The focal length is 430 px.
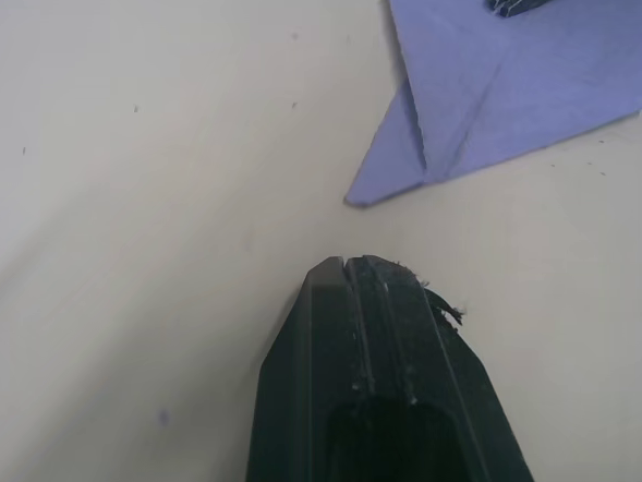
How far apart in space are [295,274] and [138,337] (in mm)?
36

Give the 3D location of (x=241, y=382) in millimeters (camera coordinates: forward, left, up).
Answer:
(87, 16, -28)

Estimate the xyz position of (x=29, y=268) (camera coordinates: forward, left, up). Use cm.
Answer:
(9.7, 6.6, -0.6)

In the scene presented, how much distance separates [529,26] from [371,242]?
8.5cm

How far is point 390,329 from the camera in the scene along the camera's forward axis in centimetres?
6.5

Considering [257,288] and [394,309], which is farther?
[257,288]

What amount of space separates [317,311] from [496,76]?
8.8 centimetres

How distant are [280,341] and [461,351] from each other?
2.9cm

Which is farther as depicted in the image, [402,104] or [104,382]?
[402,104]

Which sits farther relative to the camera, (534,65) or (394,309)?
(534,65)

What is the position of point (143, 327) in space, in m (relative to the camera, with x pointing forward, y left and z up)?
(0.090, 0.038, -0.018)

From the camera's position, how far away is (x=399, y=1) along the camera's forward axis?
128mm

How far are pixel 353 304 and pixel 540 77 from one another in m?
0.093

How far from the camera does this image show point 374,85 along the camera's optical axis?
0.400ft

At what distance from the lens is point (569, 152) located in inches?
4.68

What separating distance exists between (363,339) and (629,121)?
117 mm

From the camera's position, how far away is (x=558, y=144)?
0.386 ft

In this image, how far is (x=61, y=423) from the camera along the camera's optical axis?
80 mm

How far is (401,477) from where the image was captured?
5.4 cm

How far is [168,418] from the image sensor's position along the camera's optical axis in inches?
3.28

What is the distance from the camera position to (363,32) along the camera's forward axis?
0.131 meters
